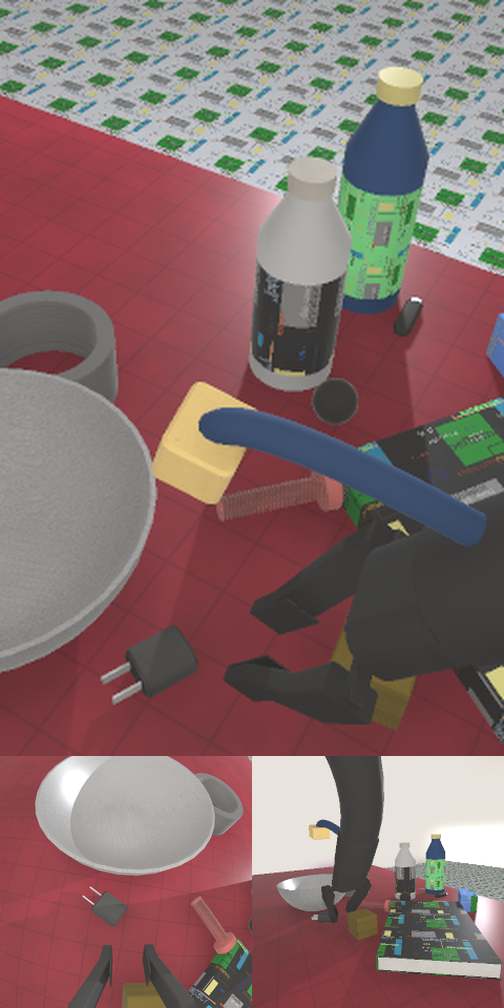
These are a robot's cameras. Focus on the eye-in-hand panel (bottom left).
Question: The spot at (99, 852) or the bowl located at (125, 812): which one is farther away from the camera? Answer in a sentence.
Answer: The bowl located at (125, 812) is further.

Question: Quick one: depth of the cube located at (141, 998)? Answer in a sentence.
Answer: The cube located at (141, 998) sits about 12cm away.

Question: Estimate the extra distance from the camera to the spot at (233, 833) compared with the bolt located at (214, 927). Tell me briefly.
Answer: 7cm behind.

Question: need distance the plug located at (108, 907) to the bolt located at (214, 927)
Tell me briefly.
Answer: roughly 13cm

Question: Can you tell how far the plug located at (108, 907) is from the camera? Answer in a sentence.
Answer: It's 17cm away.

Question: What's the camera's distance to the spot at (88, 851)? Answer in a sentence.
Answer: The camera is 18cm from the spot at (88, 851).

